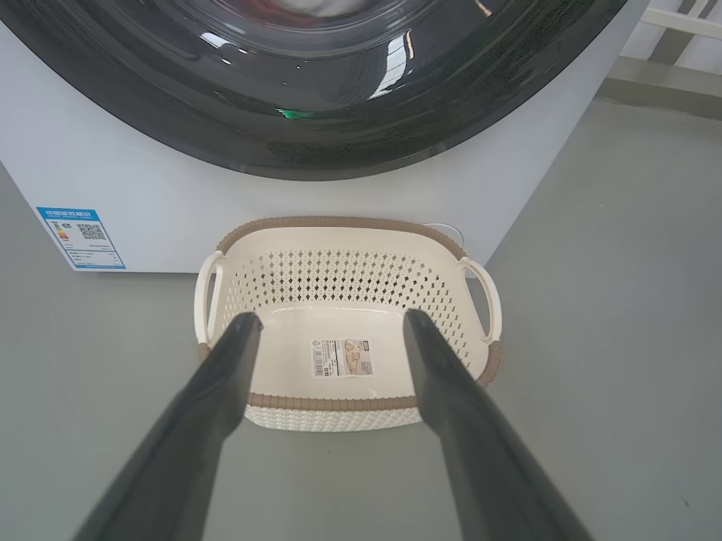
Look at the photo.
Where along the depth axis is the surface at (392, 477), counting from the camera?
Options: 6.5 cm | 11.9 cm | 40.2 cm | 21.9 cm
40.2 cm

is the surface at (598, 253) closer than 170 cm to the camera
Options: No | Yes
Yes

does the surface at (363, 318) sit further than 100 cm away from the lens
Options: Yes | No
No

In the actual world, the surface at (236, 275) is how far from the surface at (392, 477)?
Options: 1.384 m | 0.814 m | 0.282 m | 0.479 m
0.282 m

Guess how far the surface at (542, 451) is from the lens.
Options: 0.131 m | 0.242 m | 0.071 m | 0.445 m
0.445 m

